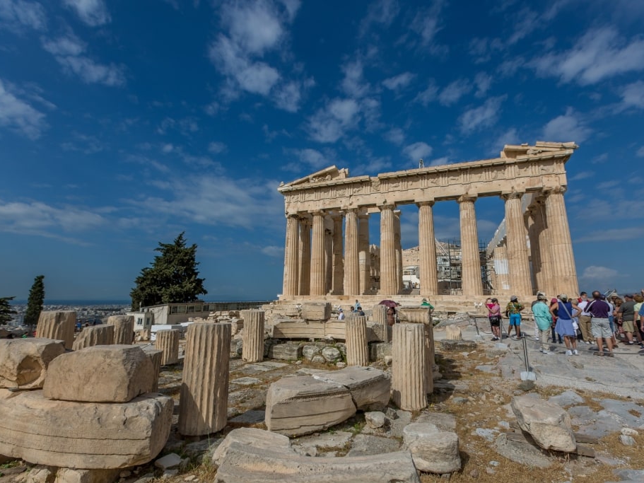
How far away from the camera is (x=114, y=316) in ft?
28.3

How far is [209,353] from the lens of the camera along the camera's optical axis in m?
5.09

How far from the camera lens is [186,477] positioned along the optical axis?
377 centimetres

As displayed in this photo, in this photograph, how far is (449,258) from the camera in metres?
36.7

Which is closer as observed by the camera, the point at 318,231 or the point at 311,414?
the point at 311,414

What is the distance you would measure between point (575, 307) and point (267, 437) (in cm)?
1148

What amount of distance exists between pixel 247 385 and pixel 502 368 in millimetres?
6190

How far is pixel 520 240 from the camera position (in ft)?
69.2

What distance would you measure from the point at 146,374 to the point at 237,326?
13.7 meters

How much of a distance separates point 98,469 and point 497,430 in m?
5.39

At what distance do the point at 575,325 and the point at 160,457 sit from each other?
11.4 meters

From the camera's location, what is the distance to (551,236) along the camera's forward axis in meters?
20.7

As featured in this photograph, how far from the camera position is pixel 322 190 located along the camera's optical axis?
90.4 feet

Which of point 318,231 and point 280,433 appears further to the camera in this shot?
point 318,231

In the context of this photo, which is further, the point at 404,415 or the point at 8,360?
the point at 404,415

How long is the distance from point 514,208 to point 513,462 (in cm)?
2090

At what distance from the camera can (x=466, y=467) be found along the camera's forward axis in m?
4.02

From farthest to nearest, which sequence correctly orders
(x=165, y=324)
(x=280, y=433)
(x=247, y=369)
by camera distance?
(x=165, y=324) > (x=247, y=369) > (x=280, y=433)

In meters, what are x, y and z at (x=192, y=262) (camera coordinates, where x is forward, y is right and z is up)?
(40.55, -15.70, -2.60)

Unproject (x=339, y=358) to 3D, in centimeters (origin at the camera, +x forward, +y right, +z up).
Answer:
(942, 53, -338)

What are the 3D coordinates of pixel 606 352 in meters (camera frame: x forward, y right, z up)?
(7.93, 7.12, -2.77)

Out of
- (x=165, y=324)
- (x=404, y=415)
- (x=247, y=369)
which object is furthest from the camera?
(x=165, y=324)

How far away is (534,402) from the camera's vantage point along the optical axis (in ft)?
15.5
